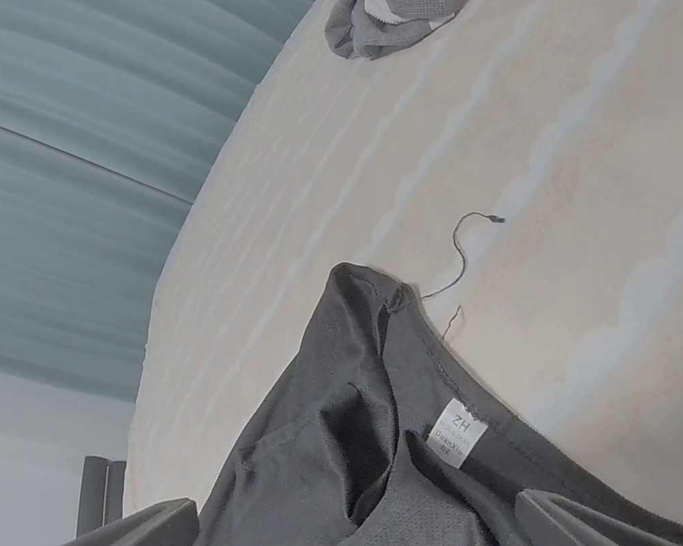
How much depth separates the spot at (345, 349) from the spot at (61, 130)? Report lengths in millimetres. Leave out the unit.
967

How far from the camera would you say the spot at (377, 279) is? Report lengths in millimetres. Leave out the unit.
204

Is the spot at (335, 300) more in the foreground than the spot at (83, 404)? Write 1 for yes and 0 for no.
1

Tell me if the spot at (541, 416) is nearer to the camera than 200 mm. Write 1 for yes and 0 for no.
1

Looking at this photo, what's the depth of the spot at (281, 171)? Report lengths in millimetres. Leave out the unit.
450

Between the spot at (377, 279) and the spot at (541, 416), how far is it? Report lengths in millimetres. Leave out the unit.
118

